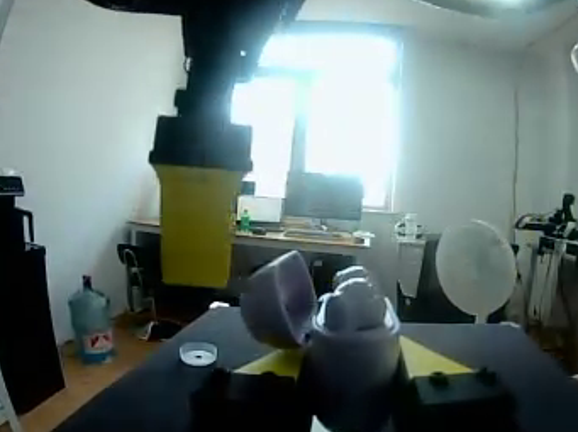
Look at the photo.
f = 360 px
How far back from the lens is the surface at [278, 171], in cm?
292.4
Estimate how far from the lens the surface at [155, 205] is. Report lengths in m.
2.742
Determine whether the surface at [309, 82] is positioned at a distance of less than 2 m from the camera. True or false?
False
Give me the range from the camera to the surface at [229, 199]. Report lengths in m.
0.100
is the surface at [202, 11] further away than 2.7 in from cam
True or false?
True
